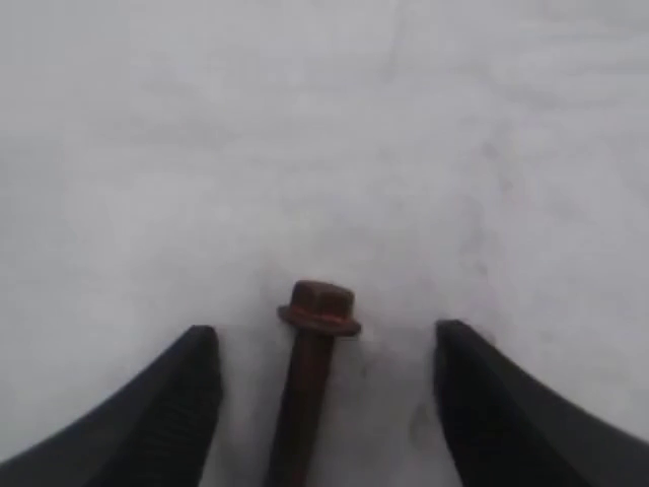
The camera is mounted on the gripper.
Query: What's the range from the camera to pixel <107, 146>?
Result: 12.3 cm
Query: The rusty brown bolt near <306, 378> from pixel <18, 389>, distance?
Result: 6.8 cm
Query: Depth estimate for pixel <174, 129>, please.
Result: 12.5 cm
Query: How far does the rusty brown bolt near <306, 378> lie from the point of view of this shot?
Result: 11.2 cm
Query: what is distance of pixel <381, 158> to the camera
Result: 12.9 cm
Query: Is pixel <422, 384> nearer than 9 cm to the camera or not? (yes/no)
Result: no
